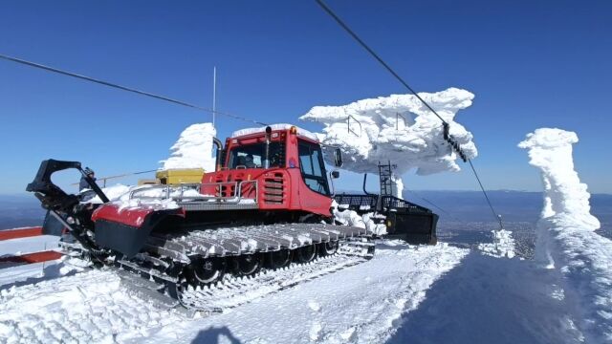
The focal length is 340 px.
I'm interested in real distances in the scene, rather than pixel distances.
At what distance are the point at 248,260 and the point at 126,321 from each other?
1957 millimetres

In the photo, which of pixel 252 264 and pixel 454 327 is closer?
pixel 454 327

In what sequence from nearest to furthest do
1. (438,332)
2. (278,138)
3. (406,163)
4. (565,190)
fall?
(438,332), (278,138), (565,190), (406,163)

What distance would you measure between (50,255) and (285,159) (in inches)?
288

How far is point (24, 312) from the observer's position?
396 cm

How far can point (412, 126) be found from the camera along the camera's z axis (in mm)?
23234

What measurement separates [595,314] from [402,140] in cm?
2083

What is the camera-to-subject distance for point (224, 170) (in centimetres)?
760

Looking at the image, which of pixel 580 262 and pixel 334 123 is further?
pixel 334 123

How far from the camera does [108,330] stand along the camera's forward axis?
3.80 meters

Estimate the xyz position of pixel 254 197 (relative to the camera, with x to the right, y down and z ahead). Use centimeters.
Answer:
(-95, 47, 639)

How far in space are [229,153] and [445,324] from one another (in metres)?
5.72

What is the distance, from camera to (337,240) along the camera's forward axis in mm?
6984

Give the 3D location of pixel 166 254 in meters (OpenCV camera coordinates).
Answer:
(-1.73, 1.03, 4.28)

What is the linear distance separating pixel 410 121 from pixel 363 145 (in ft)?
12.6

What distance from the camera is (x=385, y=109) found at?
82.6 feet

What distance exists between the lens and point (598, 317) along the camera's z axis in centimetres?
284

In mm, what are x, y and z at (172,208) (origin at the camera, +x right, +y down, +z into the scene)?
(-1670, 461, 4316)

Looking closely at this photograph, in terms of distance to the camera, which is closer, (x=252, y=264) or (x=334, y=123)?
(x=252, y=264)

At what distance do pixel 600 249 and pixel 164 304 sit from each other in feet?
19.0

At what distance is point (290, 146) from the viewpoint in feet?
23.4

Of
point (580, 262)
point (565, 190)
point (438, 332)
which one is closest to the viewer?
point (438, 332)

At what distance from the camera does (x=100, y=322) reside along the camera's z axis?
3.96 metres
